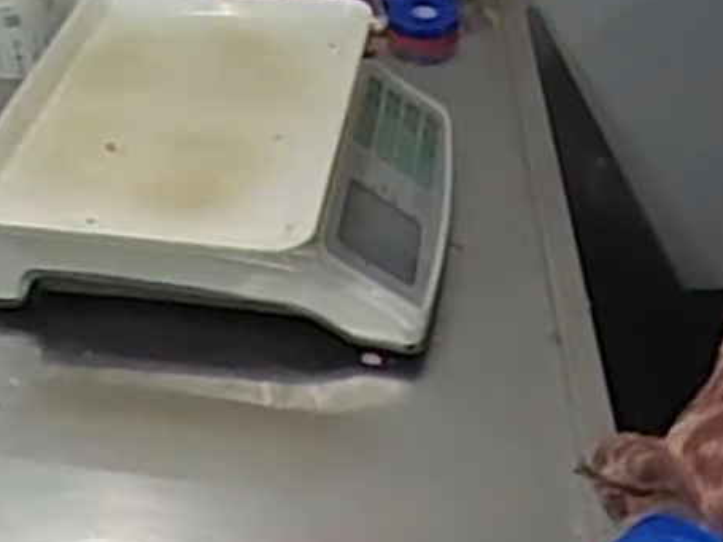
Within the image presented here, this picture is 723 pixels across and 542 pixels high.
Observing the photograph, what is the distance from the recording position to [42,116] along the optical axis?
0.71 meters

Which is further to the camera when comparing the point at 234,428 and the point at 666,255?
the point at 666,255

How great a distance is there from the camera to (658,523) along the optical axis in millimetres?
391

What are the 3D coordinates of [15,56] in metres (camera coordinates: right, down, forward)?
(-0.273, -0.168, 0.903)

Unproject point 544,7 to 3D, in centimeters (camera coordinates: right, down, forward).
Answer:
(15.3, -22.1, 99.0)

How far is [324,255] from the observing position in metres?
0.65

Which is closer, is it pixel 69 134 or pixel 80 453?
pixel 80 453

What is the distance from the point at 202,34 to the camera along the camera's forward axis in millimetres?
808

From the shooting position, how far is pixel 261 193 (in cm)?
66.7

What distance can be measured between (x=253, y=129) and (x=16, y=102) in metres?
0.15

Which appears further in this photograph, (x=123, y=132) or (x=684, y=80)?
(x=684, y=80)

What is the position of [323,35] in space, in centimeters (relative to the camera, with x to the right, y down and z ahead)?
(-2.6, -16.0, 79.8)

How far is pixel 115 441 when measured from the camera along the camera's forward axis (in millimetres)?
670

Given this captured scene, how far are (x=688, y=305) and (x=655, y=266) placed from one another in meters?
0.05

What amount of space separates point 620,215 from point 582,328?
1.417ft

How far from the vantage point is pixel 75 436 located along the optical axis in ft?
2.17

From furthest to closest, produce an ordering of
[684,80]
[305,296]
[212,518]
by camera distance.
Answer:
[684,80], [305,296], [212,518]

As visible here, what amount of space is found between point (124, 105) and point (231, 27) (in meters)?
0.12

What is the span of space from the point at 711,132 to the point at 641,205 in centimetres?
8.9

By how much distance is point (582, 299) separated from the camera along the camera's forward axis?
69.1 centimetres

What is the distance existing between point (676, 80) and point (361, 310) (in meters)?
0.48

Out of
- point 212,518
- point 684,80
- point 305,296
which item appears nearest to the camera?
point 212,518

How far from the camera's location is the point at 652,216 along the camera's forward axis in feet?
3.57
